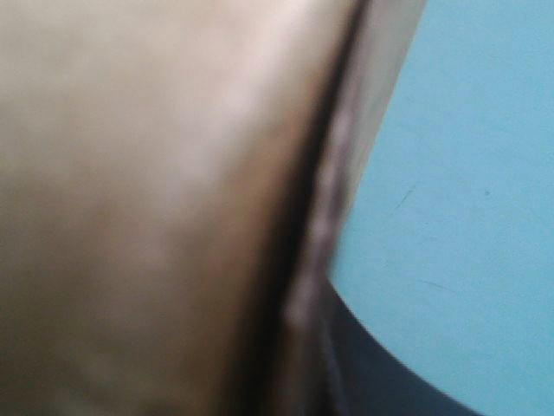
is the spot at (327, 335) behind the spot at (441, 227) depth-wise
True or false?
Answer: false
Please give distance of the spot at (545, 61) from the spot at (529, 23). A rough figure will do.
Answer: 0.03 m
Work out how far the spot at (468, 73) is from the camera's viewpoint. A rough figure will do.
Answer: 0.24 m
